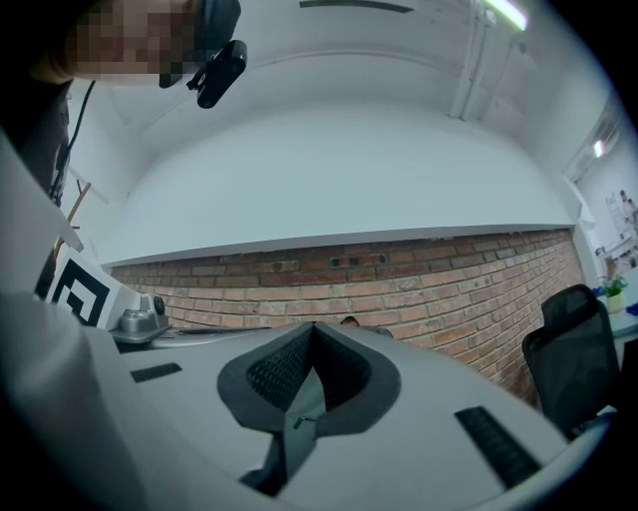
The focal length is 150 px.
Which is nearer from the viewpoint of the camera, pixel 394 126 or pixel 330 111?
pixel 394 126

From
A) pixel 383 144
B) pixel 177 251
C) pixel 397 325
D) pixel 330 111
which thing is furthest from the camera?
pixel 330 111

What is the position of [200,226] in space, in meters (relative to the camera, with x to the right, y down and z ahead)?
(-0.545, -0.123, 0.598)

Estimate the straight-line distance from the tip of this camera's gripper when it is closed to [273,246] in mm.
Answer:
490

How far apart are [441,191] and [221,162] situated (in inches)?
49.26

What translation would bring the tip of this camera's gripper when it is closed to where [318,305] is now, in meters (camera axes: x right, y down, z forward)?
(0.009, 0.147, 0.440)

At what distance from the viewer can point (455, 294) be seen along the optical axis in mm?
492

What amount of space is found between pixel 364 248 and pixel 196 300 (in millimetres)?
819

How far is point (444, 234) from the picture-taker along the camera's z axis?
1.716 feet

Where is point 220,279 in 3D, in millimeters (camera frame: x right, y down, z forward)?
(-452, 128, 629)

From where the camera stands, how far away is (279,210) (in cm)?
57.0

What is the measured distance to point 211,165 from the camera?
81.5 cm

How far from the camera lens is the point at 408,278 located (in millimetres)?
546

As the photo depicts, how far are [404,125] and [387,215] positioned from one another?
90.3 cm

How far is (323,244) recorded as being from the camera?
22.34 inches

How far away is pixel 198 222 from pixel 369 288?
0.821 m

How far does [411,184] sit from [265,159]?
29.40 inches

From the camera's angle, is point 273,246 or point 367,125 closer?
point 273,246

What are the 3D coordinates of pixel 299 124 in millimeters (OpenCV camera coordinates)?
(-131, -914, 886)

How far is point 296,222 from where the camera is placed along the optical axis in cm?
53.6

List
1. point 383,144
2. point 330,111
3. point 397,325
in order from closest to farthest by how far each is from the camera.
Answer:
point 397,325
point 383,144
point 330,111

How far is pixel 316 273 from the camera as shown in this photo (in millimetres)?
596

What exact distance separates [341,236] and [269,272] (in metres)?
0.335

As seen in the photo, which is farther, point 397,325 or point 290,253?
point 290,253

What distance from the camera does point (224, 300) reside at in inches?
23.13

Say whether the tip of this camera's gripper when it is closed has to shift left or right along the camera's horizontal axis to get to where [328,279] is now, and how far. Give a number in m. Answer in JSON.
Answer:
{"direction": "right", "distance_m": 0.048}

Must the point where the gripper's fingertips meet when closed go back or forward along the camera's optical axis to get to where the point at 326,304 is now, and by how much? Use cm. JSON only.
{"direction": "forward", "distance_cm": 43.8}
